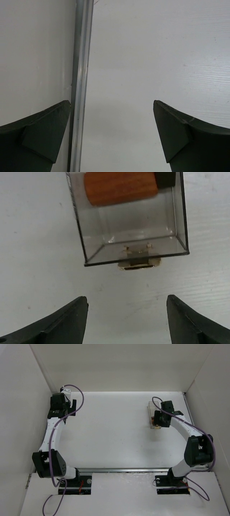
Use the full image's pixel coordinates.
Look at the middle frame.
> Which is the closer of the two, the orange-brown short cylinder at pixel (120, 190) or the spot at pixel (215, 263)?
I'd say the orange-brown short cylinder at pixel (120, 190).
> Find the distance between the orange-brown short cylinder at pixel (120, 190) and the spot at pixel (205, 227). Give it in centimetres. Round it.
Best guess: 9 centimeters.
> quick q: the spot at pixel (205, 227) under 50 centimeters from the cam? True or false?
true
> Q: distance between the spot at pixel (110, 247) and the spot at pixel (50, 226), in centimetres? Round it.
It's about 7 centimeters.
